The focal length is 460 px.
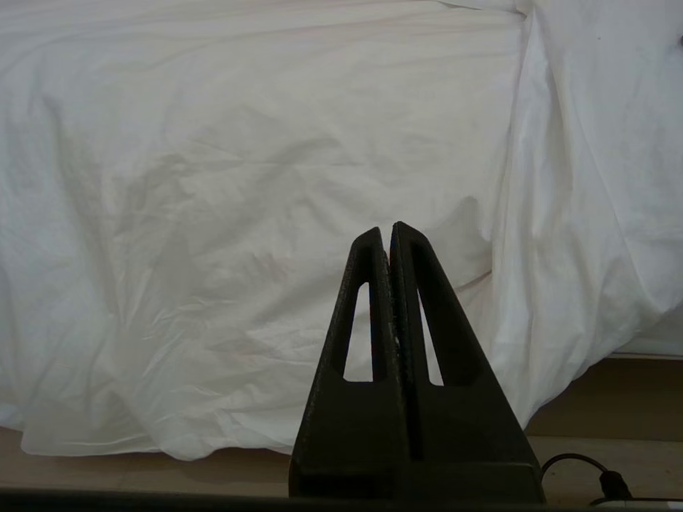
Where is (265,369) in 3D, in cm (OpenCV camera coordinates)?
(-7.1, 10.7, 43.6)

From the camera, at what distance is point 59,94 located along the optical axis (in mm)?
459

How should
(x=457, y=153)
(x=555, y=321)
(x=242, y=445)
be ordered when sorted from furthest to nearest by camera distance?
(x=242, y=445) > (x=457, y=153) > (x=555, y=321)

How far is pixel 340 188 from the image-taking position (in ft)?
1.346

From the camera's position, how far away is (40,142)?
1.515 feet

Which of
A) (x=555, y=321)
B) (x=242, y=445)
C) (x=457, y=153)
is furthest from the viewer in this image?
(x=242, y=445)

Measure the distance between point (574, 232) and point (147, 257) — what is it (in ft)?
1.249

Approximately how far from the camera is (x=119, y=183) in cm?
43.3

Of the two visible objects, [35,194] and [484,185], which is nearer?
[484,185]

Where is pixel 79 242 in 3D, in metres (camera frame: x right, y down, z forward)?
(-0.265, -0.014, 0.468)

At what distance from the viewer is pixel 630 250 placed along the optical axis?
355mm

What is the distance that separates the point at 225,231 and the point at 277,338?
110 millimetres

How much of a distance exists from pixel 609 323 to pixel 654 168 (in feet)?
0.414

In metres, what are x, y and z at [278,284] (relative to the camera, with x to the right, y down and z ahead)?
(-0.057, 0.025, 0.423)

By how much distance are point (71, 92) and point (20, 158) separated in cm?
8.6

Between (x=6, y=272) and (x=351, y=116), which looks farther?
(x=6, y=272)

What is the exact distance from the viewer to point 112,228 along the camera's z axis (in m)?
0.439

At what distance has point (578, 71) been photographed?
39.8 cm

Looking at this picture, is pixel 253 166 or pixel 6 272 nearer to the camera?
pixel 253 166

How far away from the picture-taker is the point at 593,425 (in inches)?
27.82

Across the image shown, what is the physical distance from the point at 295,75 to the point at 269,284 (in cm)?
20.1

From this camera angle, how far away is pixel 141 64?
0.474 meters

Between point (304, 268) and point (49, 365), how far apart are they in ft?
0.972
